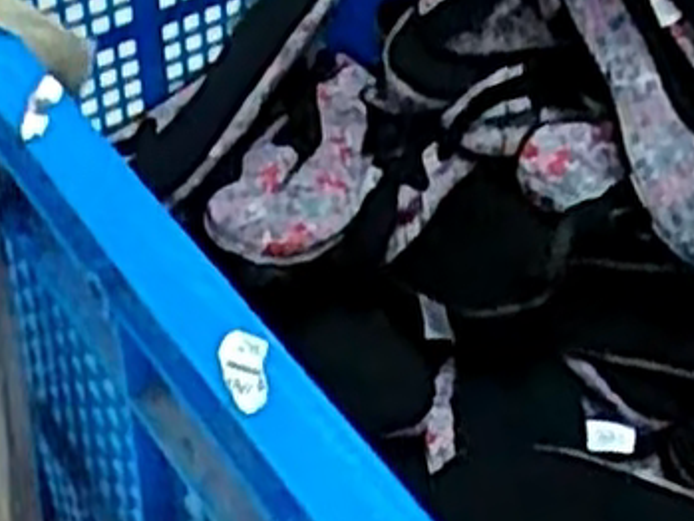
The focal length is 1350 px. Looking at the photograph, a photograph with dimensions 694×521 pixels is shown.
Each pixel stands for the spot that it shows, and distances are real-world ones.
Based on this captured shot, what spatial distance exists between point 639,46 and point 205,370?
56.5cm

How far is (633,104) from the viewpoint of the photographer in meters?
0.848

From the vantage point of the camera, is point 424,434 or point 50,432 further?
point 424,434

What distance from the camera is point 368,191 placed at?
826 millimetres

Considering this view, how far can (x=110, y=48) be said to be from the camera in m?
0.866

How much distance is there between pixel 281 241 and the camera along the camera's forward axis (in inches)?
30.63

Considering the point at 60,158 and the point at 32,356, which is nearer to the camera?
the point at 60,158

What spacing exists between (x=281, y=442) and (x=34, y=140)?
14.3 cm

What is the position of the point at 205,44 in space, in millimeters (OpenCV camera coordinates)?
(-97, -149, 925)

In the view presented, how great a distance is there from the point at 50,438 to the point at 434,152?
1.168 feet

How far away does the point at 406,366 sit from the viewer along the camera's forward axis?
82.3 centimetres

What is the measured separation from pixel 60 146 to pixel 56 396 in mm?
229

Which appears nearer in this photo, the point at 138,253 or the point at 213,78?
the point at 138,253

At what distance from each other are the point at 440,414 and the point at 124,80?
0.987ft

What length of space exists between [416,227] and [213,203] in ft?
0.476

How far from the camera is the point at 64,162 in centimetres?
41.3

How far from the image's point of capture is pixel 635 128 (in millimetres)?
846

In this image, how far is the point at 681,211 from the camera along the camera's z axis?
2.759 feet

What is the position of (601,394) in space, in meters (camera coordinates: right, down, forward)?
(0.163, 0.085, 0.887)

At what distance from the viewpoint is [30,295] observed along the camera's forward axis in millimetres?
580

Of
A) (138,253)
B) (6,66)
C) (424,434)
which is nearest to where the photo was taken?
(138,253)

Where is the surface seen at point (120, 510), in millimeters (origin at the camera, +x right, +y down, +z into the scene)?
(-100, 110, 602)

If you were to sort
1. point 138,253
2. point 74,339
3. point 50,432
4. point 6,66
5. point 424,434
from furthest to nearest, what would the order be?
point 424,434 > point 50,432 > point 74,339 > point 6,66 > point 138,253
